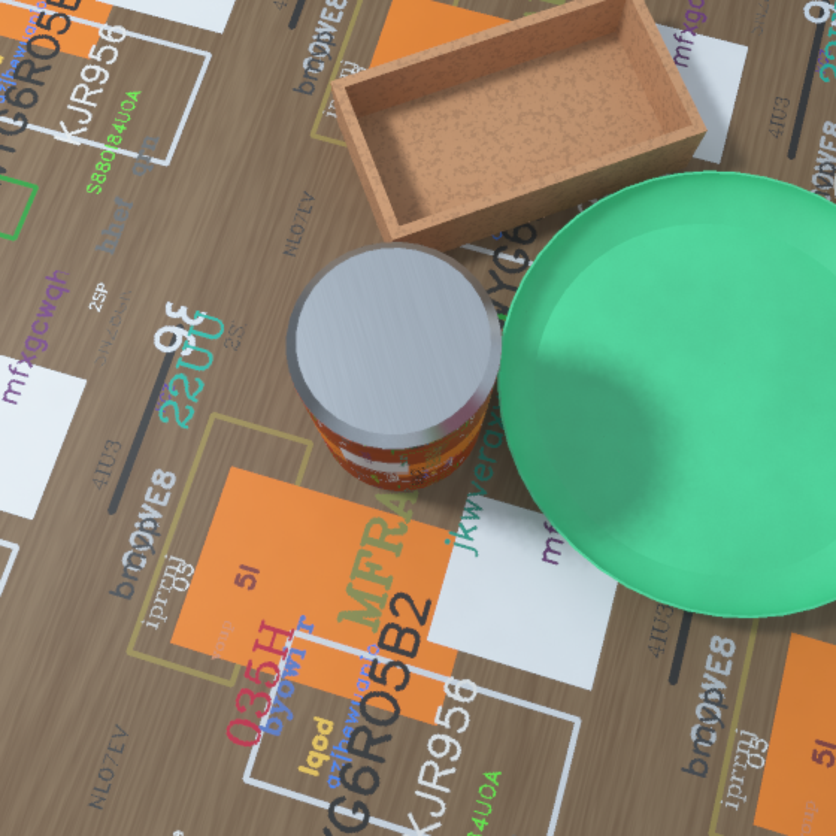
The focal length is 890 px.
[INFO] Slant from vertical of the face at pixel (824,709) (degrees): 90
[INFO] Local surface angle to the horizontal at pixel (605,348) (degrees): 0
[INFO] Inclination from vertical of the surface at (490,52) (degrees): 0
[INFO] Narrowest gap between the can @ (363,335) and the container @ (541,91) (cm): 3.3
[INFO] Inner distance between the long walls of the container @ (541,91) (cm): 7.3
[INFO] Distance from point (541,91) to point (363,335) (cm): 20.6
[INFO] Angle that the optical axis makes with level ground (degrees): 77
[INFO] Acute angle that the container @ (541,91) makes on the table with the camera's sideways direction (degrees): 20
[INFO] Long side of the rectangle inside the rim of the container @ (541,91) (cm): 14.1
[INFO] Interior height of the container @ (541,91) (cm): 2.9
